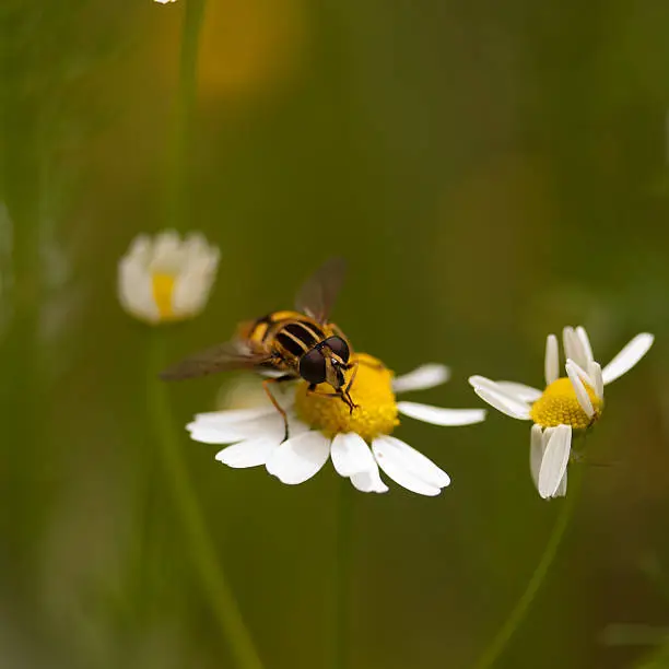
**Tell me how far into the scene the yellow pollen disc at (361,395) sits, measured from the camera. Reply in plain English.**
4.3 inches from the camera.

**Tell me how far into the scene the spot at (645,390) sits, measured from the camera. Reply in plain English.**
5.8 inches from the camera.

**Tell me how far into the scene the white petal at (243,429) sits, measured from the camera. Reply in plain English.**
4.4 inches from the camera.

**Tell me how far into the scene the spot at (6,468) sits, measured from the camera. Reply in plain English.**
5.6 inches from the camera.

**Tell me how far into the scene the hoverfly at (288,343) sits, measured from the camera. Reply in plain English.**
4.5 inches from the camera.

